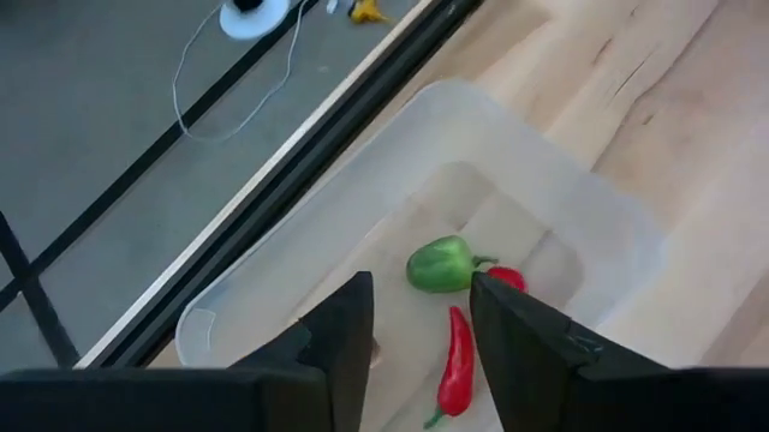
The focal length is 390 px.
Would the green pepper located at 439,264 remain out ahead of the end effector after it moves 10 centimetres forward?
A) No
B) Yes
Answer: A) No
is it lined up with the green pepper located at 439,264 within 5 centimetres or not
A) Yes
B) No
Answer: A) Yes
